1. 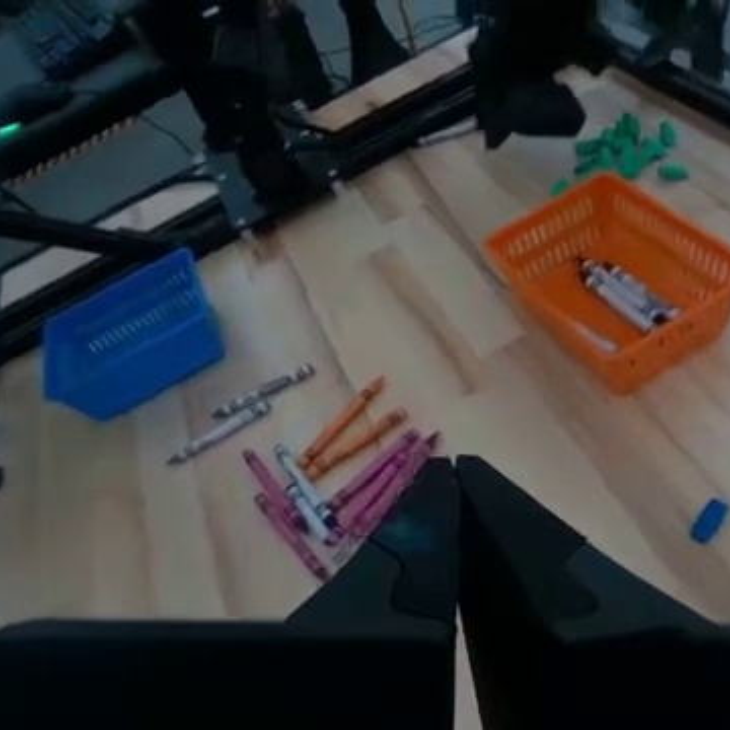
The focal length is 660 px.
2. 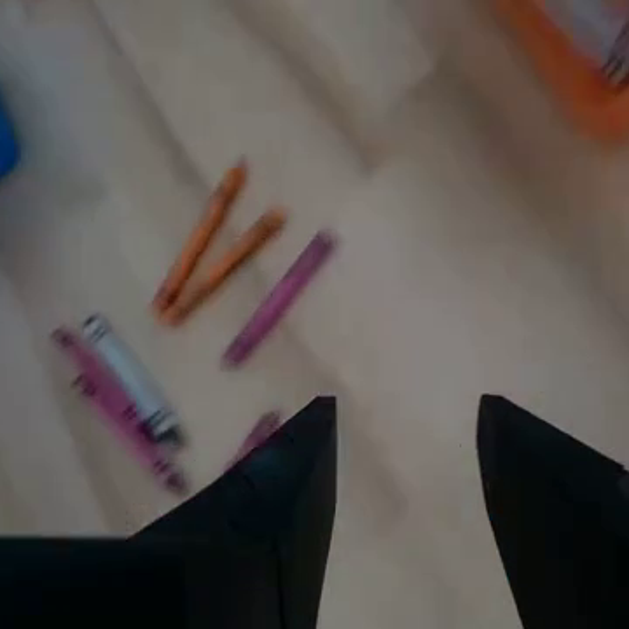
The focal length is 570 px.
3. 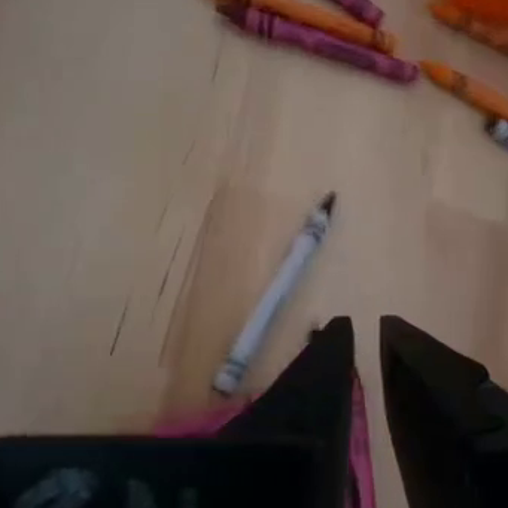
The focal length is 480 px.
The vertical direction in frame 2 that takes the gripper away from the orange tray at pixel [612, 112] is down.
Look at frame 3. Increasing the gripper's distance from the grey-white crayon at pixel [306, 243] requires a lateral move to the right.
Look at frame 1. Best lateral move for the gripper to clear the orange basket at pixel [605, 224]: left.
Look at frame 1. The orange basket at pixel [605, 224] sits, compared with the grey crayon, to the right in the photo.
